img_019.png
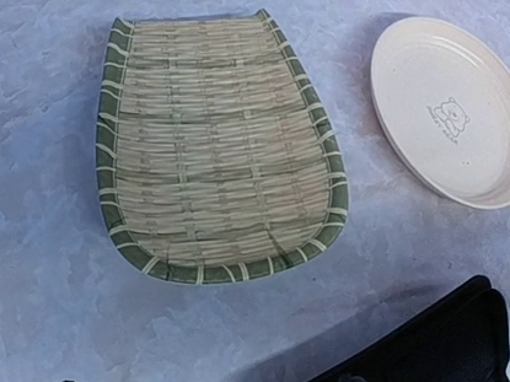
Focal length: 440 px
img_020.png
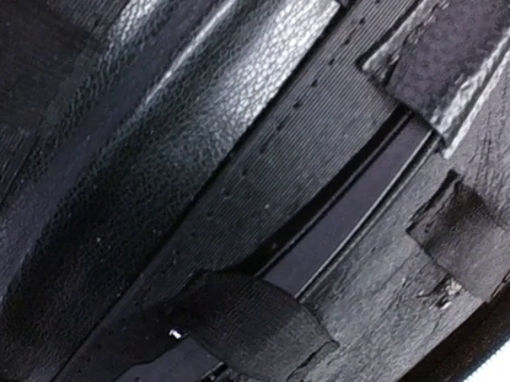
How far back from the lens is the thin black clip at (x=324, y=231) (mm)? Approximately 86 millimeters.
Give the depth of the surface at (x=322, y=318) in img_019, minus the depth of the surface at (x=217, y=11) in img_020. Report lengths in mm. 237 millimeters.
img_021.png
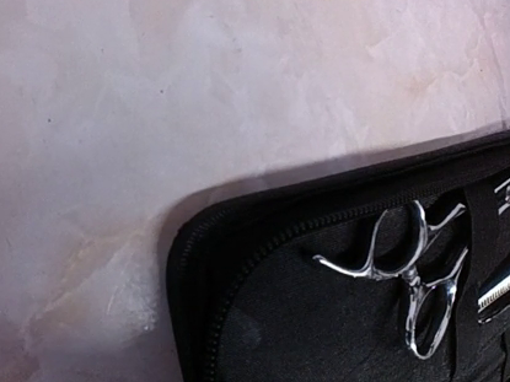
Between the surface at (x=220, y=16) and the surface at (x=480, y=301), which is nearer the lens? The surface at (x=220, y=16).
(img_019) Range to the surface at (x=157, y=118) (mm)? Approximately 308 millimeters.
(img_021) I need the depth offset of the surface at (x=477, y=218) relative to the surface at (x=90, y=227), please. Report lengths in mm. Approximately 60 millimeters.
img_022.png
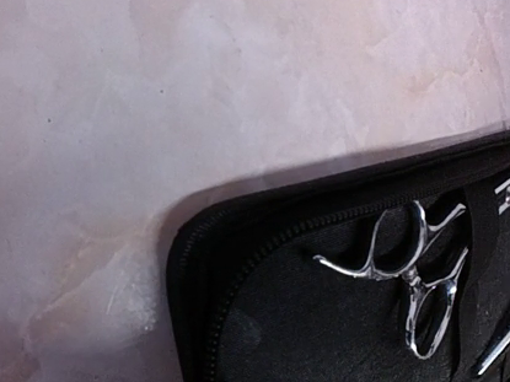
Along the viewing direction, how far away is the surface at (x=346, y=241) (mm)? Approximately 114 millimeters.
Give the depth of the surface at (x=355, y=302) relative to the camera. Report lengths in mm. Approximately 119 millimeters.
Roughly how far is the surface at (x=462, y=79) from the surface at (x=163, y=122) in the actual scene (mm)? Approximately 124 millimeters.
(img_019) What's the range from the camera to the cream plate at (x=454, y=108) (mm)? Approximately 392 millimeters.
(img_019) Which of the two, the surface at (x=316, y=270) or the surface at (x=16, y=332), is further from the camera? The surface at (x=316, y=270).
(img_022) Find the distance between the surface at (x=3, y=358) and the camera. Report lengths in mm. Approximately 73 millimeters.
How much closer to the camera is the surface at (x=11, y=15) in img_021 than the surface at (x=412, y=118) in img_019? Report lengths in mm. 301 millimeters.
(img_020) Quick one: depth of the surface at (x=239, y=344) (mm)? Approximately 83 millimeters.
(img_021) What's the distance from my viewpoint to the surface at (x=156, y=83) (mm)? Approximately 89 millimeters.
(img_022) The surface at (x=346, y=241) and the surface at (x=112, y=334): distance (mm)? Approximately 64 millimeters.
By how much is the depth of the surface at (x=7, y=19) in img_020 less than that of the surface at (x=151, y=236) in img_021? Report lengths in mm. 36 millimeters.
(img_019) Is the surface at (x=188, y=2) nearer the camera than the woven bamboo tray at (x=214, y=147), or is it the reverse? The woven bamboo tray at (x=214, y=147).
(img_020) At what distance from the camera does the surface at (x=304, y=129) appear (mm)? Approximately 79 millimeters.
